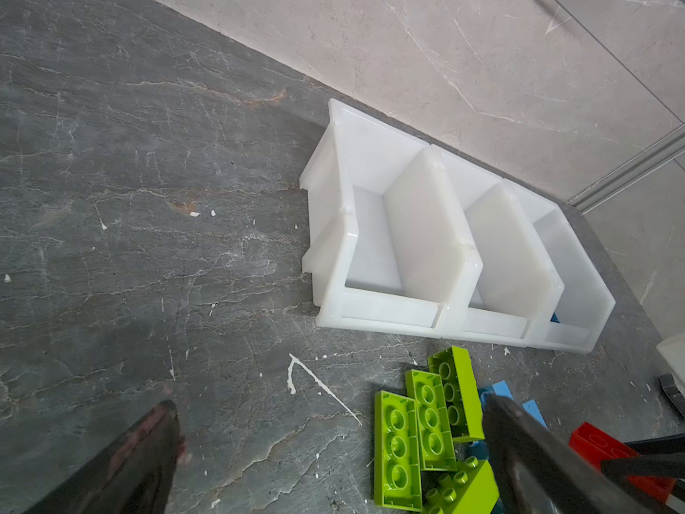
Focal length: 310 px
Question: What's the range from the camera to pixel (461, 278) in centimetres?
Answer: 26.1

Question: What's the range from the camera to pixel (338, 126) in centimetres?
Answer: 26.2

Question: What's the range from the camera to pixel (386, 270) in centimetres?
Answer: 32.1

